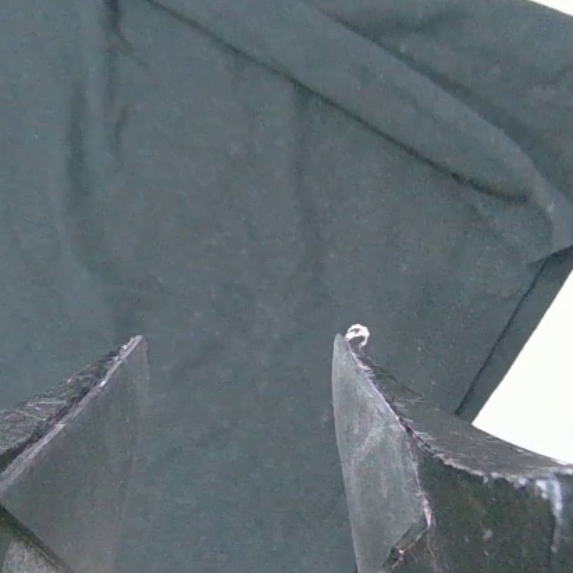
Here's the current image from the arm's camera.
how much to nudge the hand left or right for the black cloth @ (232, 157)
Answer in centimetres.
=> 0.7 to the left
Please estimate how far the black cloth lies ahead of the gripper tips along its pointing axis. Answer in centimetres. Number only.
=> 12.8
